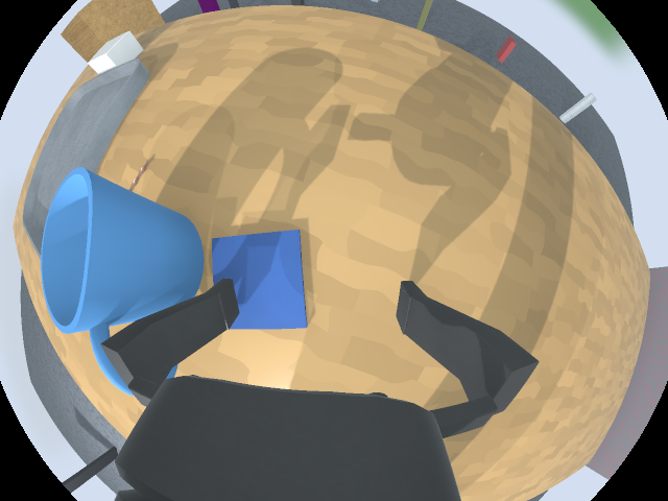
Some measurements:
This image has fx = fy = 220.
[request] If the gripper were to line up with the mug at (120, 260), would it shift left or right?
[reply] left
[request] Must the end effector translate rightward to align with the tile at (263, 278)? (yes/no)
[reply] no
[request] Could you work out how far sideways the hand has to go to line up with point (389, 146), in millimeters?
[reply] right 44mm
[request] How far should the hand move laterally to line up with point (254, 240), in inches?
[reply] left 1.3in
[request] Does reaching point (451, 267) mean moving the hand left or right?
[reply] right
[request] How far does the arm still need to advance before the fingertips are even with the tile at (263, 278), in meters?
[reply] 0.011m
